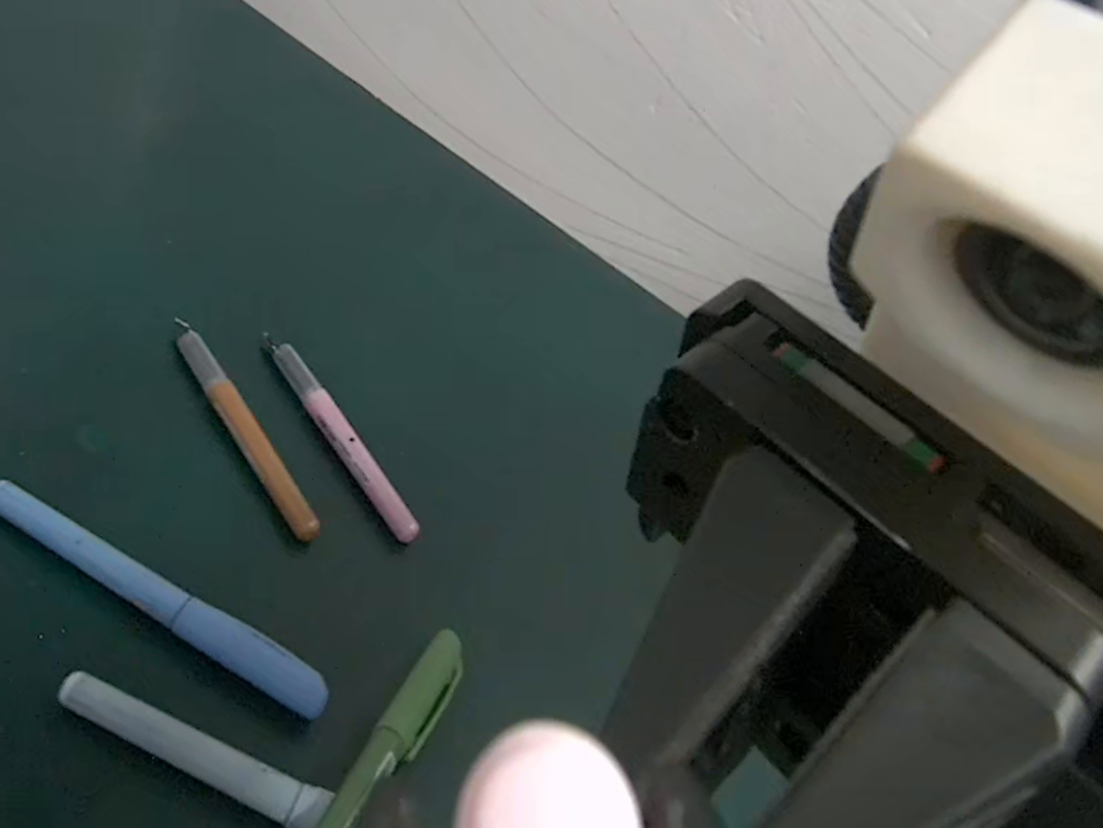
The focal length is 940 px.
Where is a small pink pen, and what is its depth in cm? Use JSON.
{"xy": [286, 360], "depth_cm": 44.6}
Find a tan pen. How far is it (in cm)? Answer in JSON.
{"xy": [194, 349], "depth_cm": 42.4}
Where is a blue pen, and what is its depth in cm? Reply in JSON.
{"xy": [203, 623], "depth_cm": 32.3}
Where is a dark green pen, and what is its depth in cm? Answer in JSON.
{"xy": [426, 687], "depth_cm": 33.9}
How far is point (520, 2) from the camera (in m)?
0.710
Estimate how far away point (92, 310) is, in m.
0.427
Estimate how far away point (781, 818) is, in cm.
11.4
